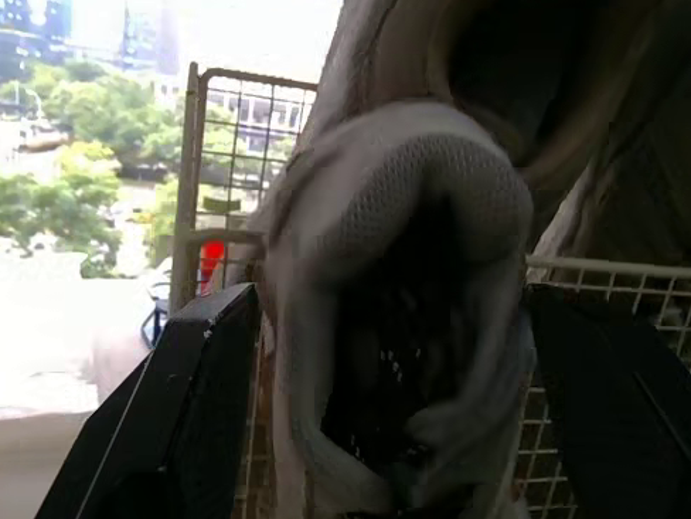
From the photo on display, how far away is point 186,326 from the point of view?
7.9 cm

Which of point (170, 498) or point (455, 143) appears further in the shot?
point (455, 143)

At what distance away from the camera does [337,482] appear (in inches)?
3.69

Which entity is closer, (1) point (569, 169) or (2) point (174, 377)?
(2) point (174, 377)

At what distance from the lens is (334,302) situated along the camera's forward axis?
0.096 metres

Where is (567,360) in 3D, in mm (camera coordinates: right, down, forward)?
(34, 16, 87)

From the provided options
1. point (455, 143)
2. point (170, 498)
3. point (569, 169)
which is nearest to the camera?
point (170, 498)

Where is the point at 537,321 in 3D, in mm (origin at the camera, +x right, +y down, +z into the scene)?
(33, 10, 96)

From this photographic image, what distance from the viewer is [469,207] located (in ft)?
0.293

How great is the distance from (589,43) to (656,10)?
0.060ft

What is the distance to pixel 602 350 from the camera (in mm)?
78

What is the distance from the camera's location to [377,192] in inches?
3.41

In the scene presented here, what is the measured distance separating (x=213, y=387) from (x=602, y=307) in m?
0.059

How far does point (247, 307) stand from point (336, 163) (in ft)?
0.101

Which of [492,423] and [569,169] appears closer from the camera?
[492,423]

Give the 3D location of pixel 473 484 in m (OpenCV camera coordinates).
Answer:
(0.023, 0.041, 0.101)

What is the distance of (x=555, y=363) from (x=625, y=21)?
9.7cm

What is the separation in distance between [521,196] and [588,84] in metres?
0.072

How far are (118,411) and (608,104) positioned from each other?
0.463ft

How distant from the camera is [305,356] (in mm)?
95

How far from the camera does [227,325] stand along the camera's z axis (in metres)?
0.085

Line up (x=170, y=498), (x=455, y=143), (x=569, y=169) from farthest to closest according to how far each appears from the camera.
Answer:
(x=569, y=169)
(x=455, y=143)
(x=170, y=498)

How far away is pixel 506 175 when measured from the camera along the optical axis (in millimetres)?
89
